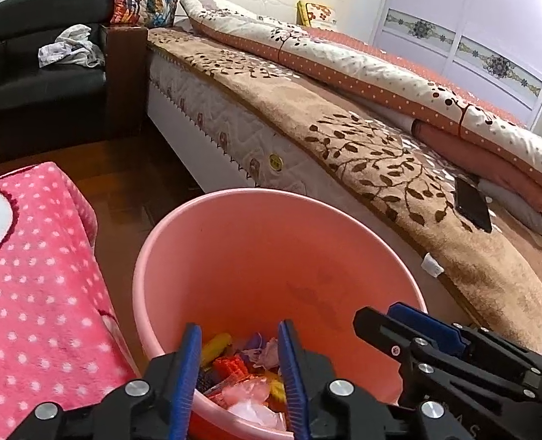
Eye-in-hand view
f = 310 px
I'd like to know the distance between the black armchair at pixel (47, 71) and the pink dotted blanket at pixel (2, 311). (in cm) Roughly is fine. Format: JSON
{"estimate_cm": 134}
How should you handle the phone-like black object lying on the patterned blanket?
Grip it gently by its edges
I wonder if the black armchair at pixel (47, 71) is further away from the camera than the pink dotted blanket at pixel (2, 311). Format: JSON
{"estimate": true}
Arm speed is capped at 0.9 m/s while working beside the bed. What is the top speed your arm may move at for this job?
My arm may move at up to 0.9 m/s.
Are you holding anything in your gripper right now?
No, my gripper is open and looks empty.
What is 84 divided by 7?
12
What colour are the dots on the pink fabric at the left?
White
